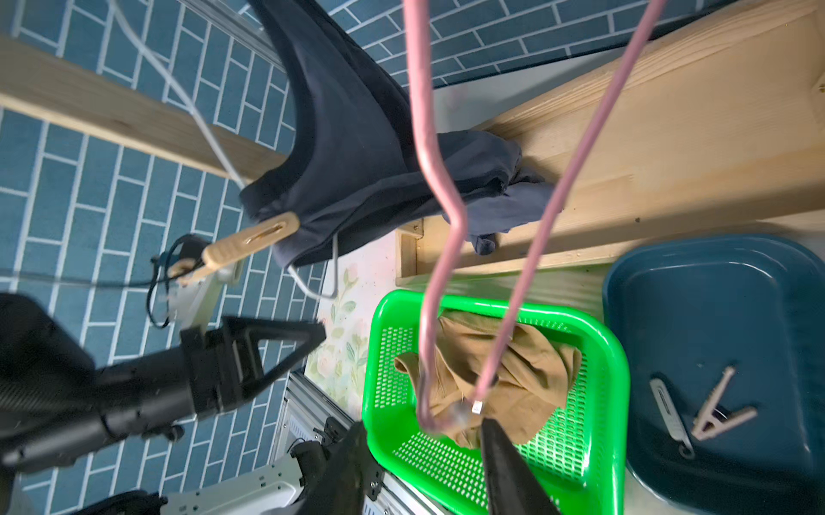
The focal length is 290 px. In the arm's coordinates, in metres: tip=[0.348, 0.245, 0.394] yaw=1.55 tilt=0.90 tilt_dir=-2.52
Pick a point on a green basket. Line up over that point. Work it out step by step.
Green basket: at (574, 455)
Where the gripper would land: (588, 360)
Gap right in the image ≈ -0.029 m
Gap up in the image ≈ -0.116 m
Image right, in the arm's axes = (cos(yaw), sin(yaw)) = (cos(1.55), sin(1.55)) = (0.021, 1.000)
Image up, in the arm's axes = (-sin(yaw), cos(yaw)) = (-1.000, 0.021)
Move = gap right * image right + gap up * image up = -0.029 * (0.021, 1.000) + (-0.116) * (-1.000, 0.021) = (0.115, -0.031) m
Goal = tip + move = (0.348, 0.245) + (0.115, -0.031) = (0.463, 0.214) m
Length of the move = sqrt(0.115^2 + (-0.031)^2) = 0.119 m
Lined up to begin with (within 0.02 m)? 0.119 >= 0.02, so no
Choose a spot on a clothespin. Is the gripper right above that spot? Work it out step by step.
Clothespin: at (709, 426)
Where the gripper would land: (588, 360)
Gap right in the image ≈ 0.109 m
Gap up in the image ≈ -0.058 m
Image right, in the arm's axes = (cos(yaw), sin(yaw)) = (cos(1.55), sin(1.55)) = (0.021, 1.000)
Image up, in the arm's axes = (-sin(yaw), cos(yaw)) = (-1.000, 0.021)
Move = gap right * image right + gap up * image up = 0.109 * (0.021, 1.000) + (-0.058) * (-1.000, 0.021) = (0.060, 0.108) m
Goal = tip + move = (0.348, 0.245) + (0.060, 0.108) = (0.408, 0.353) m
Length of the move = sqrt(0.060^2 + 0.108^2) = 0.124 m
Lined up (within 0.02 m)? 0.124 >= 0.02, so no
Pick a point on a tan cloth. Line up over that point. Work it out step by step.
Tan cloth: at (539, 365)
Where the gripper would land: (588, 360)
Gap right in the image ≈ -0.054 m
Gap up in the image ≈ -0.007 m
Image right, in the arm's axes = (cos(yaw), sin(yaw)) = (cos(1.55), sin(1.55)) = (0.021, 1.000)
Image up, in the arm's axes = (-sin(yaw), cos(yaw)) = (-1.000, 0.021)
Move = gap right * image right + gap up * image up = -0.054 * (0.021, 1.000) + (-0.007) * (-1.000, 0.021) = (0.006, -0.054) m
Goal = tip + move = (0.348, 0.245) + (0.006, -0.054) = (0.354, 0.191) m
Length of the move = sqrt(0.006^2 + (-0.054)^2) = 0.054 m
Lined up to begin with (within 0.02 m)? 0.054 >= 0.02, so no
